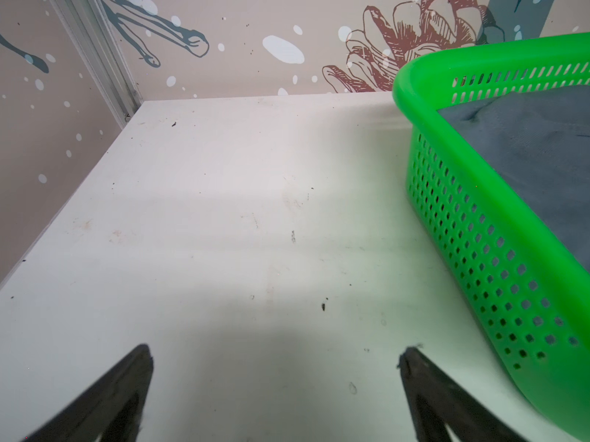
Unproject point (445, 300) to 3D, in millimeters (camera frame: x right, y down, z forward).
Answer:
(104, 52, 181)

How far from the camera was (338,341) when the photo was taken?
6.46 inches

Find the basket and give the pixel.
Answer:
[495,236]

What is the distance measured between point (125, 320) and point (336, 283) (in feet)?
0.51

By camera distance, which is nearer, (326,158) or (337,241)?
(337,241)

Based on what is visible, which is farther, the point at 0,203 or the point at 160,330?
the point at 0,203

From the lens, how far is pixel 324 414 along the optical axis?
0.463 ft

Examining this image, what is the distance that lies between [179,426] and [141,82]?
1.534 ft

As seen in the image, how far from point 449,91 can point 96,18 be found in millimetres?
475

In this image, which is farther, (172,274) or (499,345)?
(172,274)

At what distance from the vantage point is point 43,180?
283 mm

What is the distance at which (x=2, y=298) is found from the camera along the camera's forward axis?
184 millimetres

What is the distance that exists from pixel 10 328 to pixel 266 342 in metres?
0.19

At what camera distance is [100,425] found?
0.06 m

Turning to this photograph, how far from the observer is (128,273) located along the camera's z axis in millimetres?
196

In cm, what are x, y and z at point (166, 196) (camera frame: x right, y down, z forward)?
(-13.5, -2.4, 25.2)

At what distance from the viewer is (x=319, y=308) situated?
17.8cm

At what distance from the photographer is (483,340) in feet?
0.54
